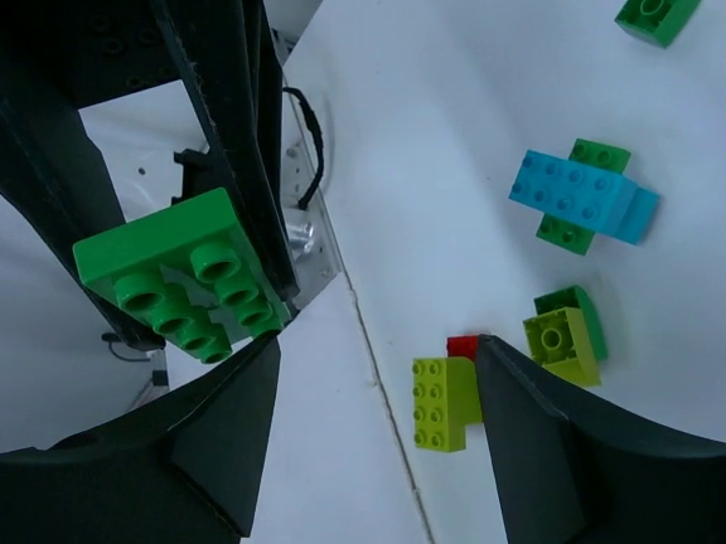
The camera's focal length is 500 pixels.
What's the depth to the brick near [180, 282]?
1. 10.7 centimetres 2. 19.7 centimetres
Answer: 1
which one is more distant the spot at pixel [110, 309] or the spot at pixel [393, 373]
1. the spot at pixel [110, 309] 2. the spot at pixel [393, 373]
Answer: 2
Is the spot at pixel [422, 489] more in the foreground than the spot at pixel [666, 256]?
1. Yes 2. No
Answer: 2
